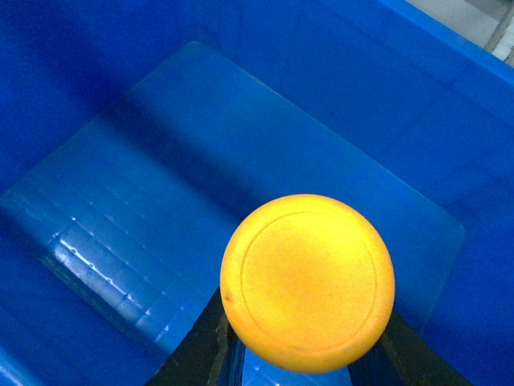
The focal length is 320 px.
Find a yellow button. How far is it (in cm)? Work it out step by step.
Position in the image: (307, 275)
Opposite edges: (221, 283), (393, 283)
Apparent size = 393 − 221 = 172 px
Physical size ≈ 3.7 cm
Depth = focal length × physical size / apparent size = 320 × 3.7 / 172 = 6.9 cm
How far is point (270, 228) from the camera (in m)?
0.072
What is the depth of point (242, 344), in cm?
7.6
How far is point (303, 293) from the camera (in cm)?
6.8
